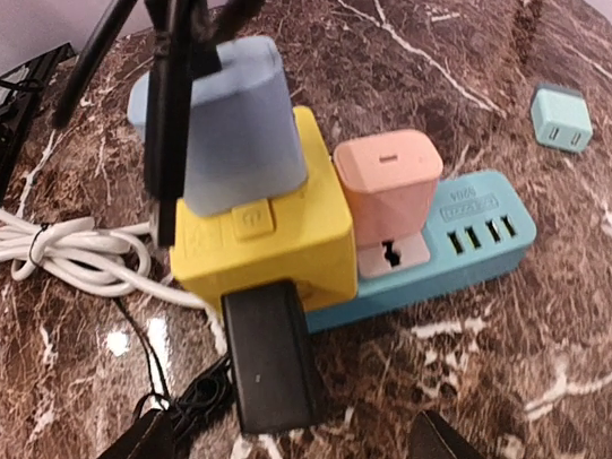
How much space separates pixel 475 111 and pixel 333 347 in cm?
20.2

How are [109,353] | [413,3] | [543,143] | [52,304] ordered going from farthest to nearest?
[413,3]
[543,143]
[52,304]
[109,353]

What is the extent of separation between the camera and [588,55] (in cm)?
29.8

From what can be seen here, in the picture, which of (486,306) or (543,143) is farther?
(543,143)

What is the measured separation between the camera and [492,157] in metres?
0.24

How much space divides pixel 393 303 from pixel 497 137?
0.15 metres

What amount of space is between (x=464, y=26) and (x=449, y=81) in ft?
0.35

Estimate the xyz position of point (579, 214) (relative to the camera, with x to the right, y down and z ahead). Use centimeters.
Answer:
(17.6, -1.1, 20.8)

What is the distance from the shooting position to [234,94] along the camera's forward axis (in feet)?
0.29

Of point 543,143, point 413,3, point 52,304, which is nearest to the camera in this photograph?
point 52,304

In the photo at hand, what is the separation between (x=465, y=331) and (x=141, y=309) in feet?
0.58

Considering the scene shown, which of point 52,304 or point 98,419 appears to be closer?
point 98,419

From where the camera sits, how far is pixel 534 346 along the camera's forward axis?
171mm

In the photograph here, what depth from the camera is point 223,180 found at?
0.361ft

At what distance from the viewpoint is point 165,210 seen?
0.267ft

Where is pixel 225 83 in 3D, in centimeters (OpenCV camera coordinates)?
(-1.9, -3.6, 8.9)

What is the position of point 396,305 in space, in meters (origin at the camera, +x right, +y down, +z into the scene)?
(0.045, 0.037, 0.186)

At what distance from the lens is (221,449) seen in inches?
6.41

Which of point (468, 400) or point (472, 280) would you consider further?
point (472, 280)

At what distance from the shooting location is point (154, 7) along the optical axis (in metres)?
0.07

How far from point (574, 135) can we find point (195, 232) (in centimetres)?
25.2

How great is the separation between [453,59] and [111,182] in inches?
11.79

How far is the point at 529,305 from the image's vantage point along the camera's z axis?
183 mm
